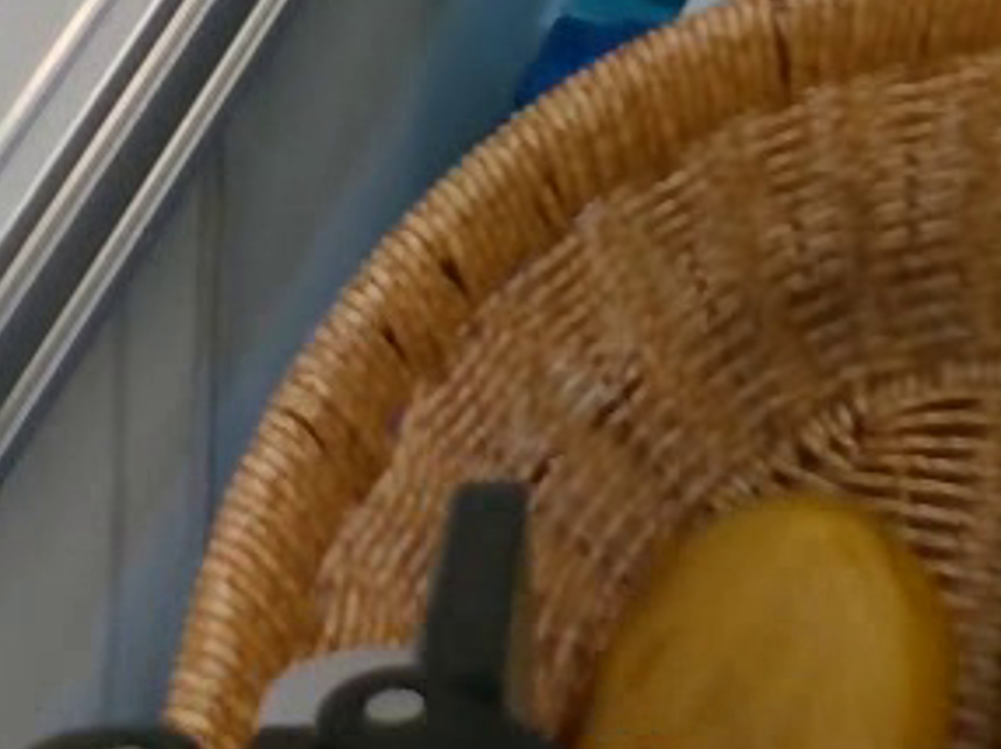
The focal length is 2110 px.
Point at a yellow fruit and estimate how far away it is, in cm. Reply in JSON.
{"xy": [778, 663], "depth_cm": 30.2}
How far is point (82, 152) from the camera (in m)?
0.496
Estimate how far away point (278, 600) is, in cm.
31.3
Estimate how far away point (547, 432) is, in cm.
36.5
